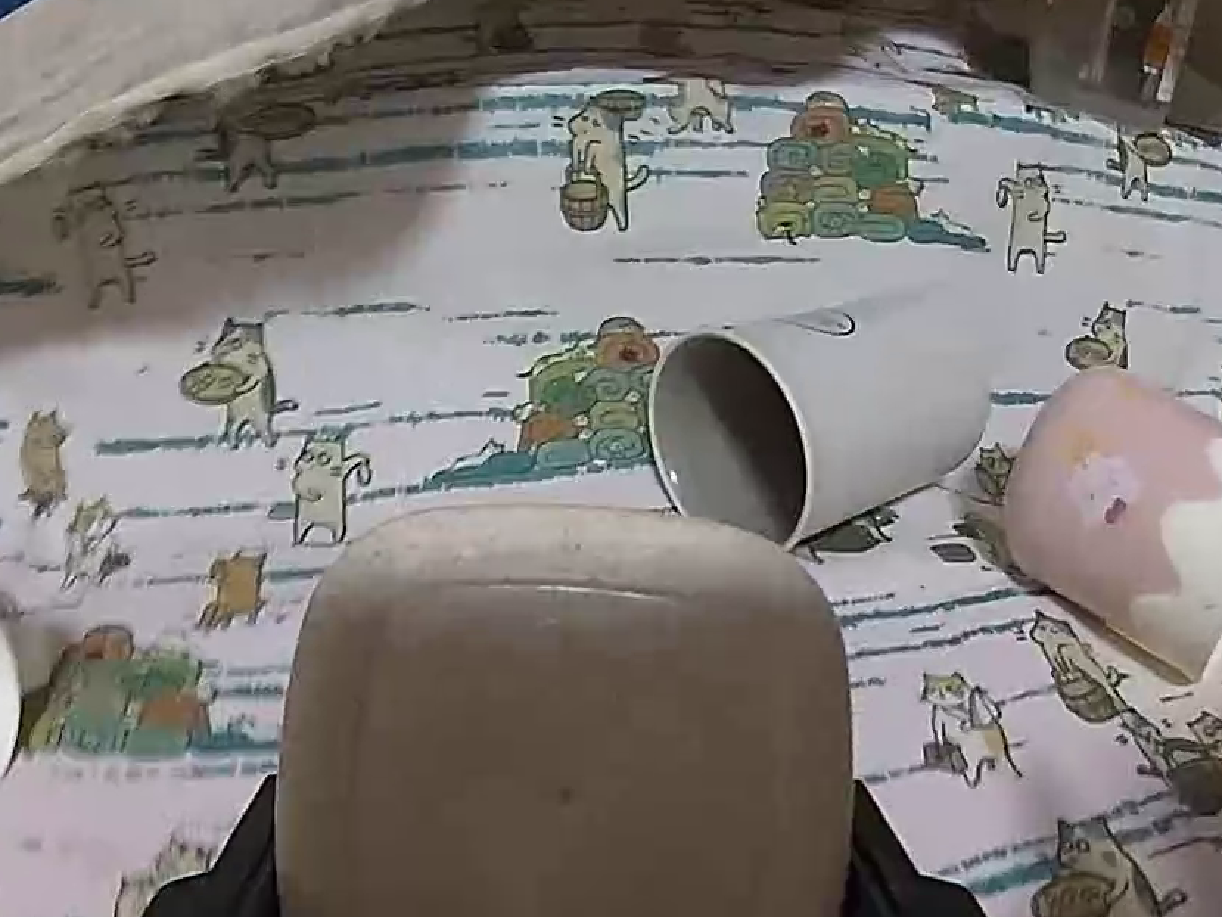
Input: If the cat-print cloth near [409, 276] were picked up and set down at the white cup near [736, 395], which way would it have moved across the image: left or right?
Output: Right
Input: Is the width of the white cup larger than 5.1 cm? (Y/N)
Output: Y
